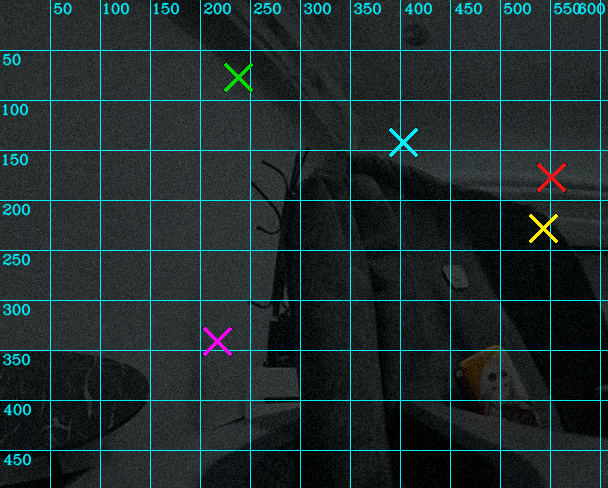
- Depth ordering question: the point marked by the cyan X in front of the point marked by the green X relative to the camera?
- No
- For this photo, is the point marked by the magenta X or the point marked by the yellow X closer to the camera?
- The point marked by the yellow X
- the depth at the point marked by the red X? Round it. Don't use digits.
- Four feet
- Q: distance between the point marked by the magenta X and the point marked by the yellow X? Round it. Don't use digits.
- Six feet
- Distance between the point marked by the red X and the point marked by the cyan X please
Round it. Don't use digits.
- Five feet
